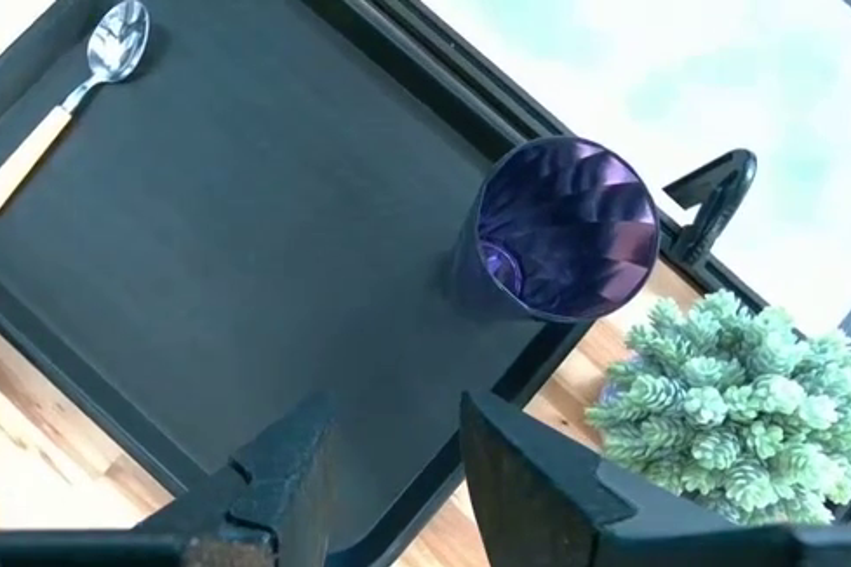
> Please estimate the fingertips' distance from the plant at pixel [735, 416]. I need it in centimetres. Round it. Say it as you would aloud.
Twenty-seven centimetres
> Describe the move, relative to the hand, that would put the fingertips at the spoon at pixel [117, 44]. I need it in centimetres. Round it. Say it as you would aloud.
Left by nineteen centimetres / up by ten centimetres / forward by thirty-eight centimetres
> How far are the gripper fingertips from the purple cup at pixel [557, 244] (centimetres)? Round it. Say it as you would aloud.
Twenty-eight centimetres
